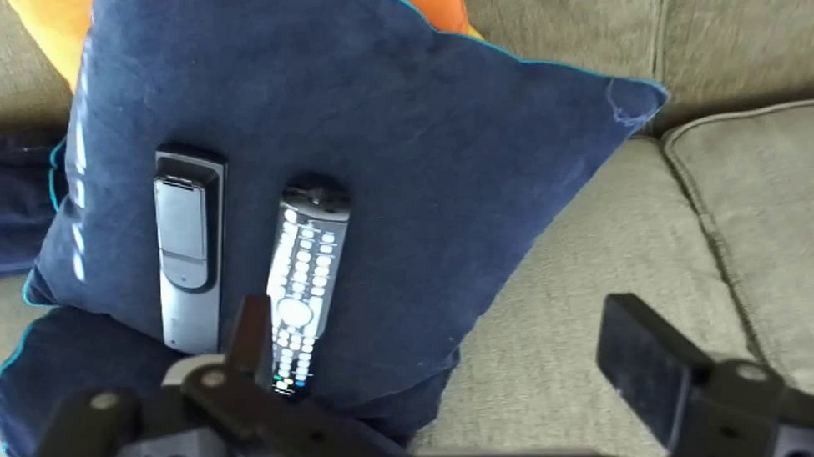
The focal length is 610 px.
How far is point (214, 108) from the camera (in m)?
0.42
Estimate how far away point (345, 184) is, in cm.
42.7
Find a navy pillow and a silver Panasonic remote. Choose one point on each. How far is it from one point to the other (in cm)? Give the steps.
Navy pillow: pixel (263, 60), depth ≈ 40.6 cm
Silver Panasonic remote: pixel (315, 202), depth ≈ 41.0 cm
Gap across the image ≈ 10.0 cm
Depth gap = 41.0 - 40.6 = 0.4 cm
Total distance = √(gap across the image² + depth gap²) = √(10.0² + 0.4²) = 10.0 cm
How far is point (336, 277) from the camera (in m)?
0.47
